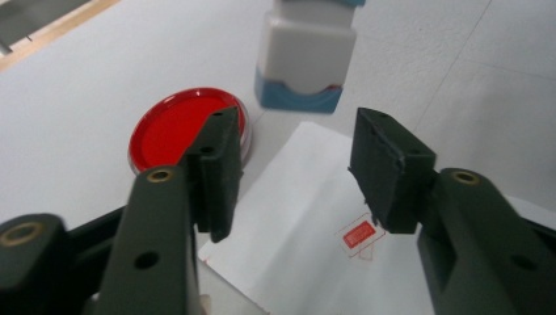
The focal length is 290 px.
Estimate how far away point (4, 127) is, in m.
0.241
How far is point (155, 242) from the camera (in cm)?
5.8
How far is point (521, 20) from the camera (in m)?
0.211
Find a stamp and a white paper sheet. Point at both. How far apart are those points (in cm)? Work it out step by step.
Stamp: at (304, 59), depth ≈ 8.0 cm
White paper sheet: at (295, 217), depth ≈ 14.9 cm
Difference in the image plane ≈ 5.9 cm
Depth difference = 14.9 − 8.0 = 6.9 cm
Total distance = √(difference in the image plane² + depth difference²) = √(5.9² + 6.9²) = 9.1 cm
